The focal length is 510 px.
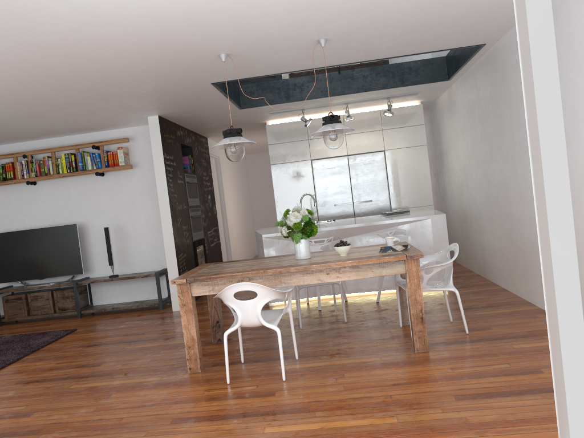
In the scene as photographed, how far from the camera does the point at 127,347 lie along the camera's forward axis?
4.92 m

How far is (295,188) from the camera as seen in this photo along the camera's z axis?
7826mm

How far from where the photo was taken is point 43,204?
7.17 m

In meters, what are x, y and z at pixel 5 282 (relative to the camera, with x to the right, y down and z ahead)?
(-4.00, 0.88, 7.05)

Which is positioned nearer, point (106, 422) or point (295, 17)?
point (106, 422)

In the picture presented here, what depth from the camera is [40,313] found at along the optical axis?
692cm

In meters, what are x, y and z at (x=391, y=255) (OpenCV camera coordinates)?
(0.73, 0.27, 3.73)

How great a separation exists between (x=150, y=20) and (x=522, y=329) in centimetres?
357

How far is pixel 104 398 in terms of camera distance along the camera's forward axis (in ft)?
11.7

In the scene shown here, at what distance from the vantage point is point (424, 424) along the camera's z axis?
2606mm

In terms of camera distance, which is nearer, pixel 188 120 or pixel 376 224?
pixel 376 224

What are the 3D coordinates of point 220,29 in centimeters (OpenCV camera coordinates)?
(-51, -136, 363)

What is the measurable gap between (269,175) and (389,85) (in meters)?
6.33

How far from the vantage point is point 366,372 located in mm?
3449

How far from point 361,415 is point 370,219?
11.7 ft

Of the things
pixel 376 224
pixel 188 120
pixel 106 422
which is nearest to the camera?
pixel 106 422

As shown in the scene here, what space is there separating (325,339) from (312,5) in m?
2.67

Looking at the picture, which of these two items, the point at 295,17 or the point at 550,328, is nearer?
the point at 550,328

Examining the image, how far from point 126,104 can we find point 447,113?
4353 mm

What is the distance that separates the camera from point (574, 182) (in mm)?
3647

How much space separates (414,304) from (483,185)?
107 inches

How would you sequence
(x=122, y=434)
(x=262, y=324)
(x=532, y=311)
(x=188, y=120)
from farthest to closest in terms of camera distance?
1. (x=188, y=120)
2. (x=532, y=311)
3. (x=262, y=324)
4. (x=122, y=434)

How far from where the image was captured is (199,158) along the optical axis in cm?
819
